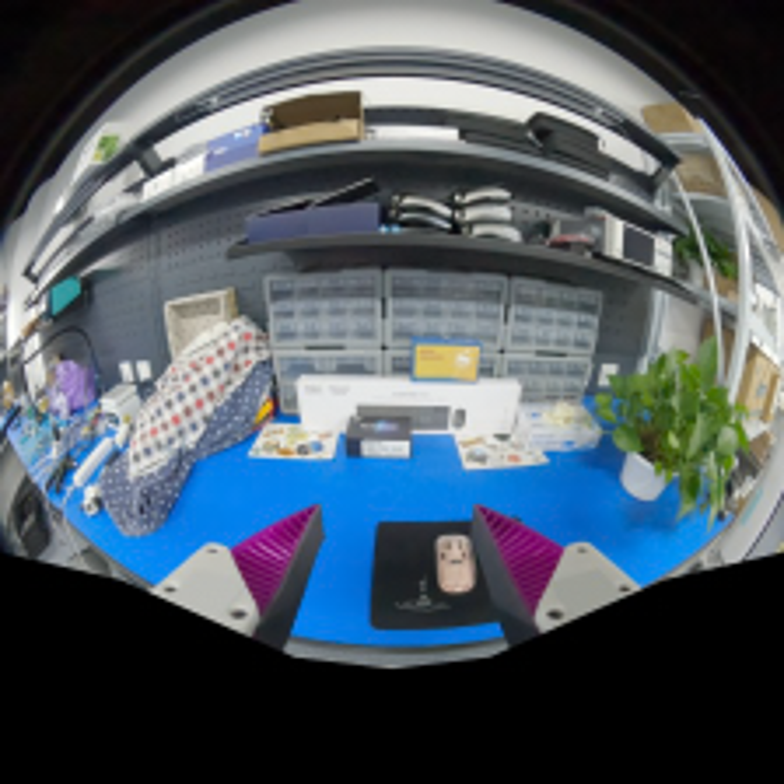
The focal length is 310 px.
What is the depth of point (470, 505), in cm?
53.7
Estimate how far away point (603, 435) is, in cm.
72.5
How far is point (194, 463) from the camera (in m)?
0.619
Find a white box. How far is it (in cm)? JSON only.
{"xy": [323, 400], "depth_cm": 72.4}
